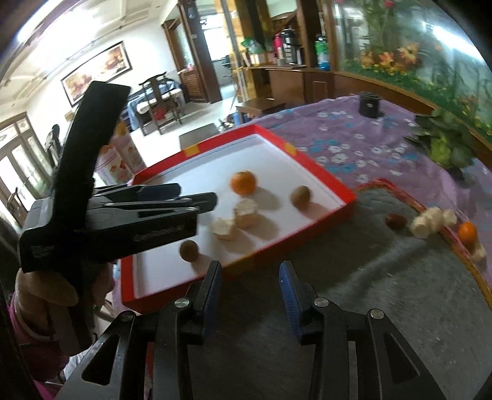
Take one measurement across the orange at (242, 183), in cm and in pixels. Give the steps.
Actual size ≈ 3.1 cm
Edges: (230, 183), (255, 183)
Size in the image = 255 − 230 = 25 px
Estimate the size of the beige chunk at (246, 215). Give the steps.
Actual size ≈ 3.2 cm
Edges: (244, 198), (248, 227)
Size in the image = √((248 − 244)² + (227 − 198)²) = 29 px
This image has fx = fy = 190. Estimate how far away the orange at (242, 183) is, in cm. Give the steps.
Depth = focal length × actual size ÷ size in the image = 190 × 3.1 ÷ 25 = 23.6 cm
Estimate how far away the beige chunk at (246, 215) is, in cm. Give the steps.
Depth = focal length × actual size ÷ size in the image = 190 × 3.2 ÷ 29 = 21.0 cm
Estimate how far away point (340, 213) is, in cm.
17.4
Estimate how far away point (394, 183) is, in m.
0.212
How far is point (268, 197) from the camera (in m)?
0.232
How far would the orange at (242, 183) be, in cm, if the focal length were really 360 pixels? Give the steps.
Depth = focal length × actual size ÷ size in the image = 360 × 3.1 ÷ 25 = 44.6 cm
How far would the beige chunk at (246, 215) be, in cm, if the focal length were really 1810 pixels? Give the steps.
Depth = focal length × actual size ÷ size in the image = 1810 × 3.2 ÷ 29 = 199.7 cm
